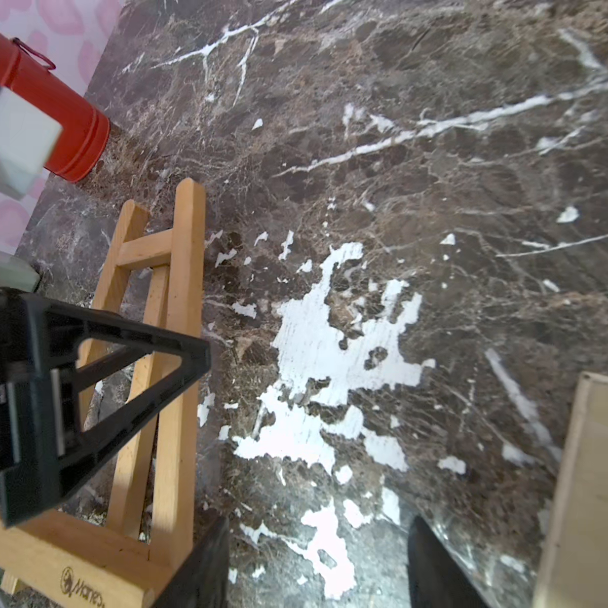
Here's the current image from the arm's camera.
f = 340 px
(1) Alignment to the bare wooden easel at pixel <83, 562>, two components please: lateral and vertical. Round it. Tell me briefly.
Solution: About 0.12 metres to the left and 0.09 metres down.
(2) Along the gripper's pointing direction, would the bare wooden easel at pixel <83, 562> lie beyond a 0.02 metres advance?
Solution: Yes.
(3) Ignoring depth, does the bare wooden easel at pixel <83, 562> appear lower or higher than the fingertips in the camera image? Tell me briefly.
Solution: In the camera image, the bare wooden easel at pixel <83, 562> appears lower than the fingertips.
